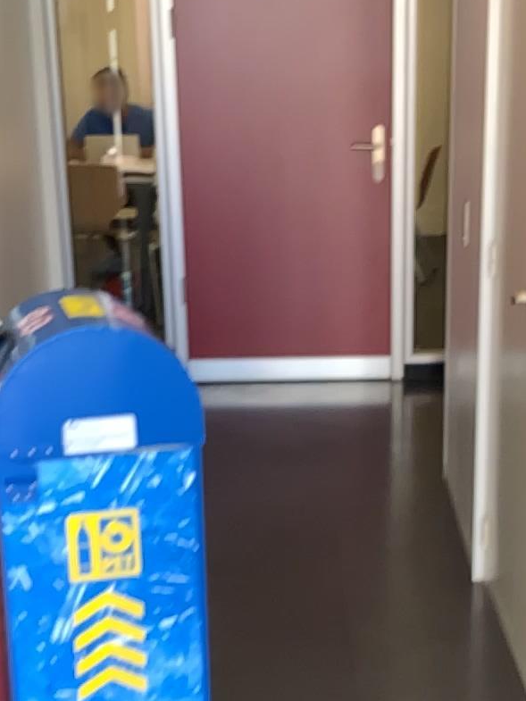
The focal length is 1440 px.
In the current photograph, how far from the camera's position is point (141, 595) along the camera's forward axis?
2603mm

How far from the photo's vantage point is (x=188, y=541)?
2.62 meters

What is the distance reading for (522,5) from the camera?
112 inches

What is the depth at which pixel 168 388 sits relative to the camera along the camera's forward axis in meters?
2.56

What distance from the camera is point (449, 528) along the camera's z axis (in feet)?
15.2

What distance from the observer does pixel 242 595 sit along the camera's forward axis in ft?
13.6

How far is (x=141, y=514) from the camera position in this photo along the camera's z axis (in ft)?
8.42

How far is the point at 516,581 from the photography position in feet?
11.3
